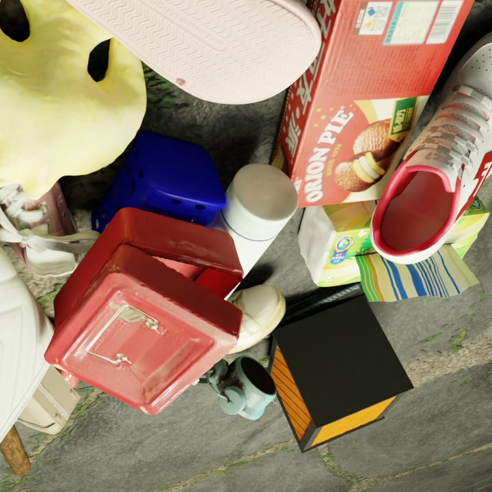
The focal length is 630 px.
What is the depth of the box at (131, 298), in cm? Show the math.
Edge pixels: (195, 223), (109, 394)
Actual size ≈ 17.4 cm
Size in the image = √((195 - 109)² + (394 - 223)²) = 191 px
Distance from the camera = focal length · actual size / size in the image = 630 · 17.4 / 191 = 57.4 cm
